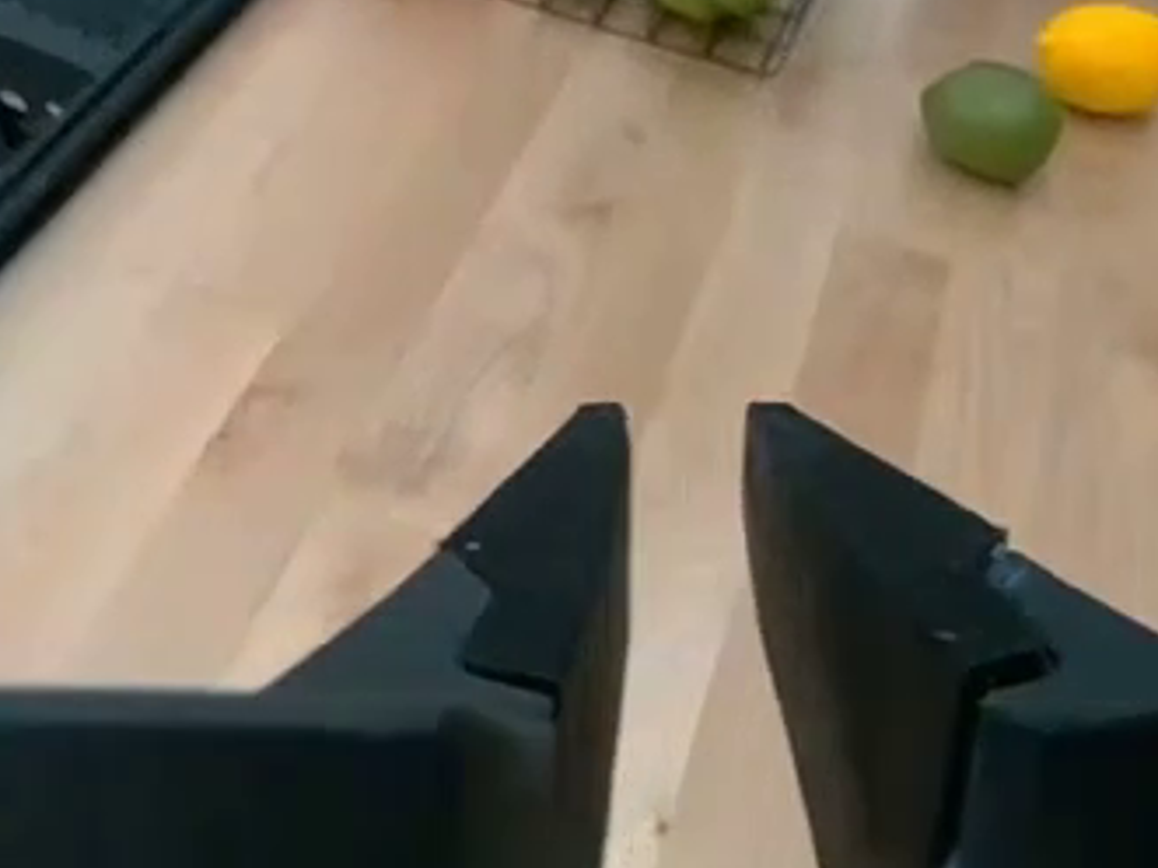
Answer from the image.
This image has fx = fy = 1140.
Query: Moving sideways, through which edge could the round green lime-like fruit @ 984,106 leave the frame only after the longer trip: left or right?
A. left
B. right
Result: A
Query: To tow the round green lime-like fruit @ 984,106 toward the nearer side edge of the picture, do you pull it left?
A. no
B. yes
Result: A
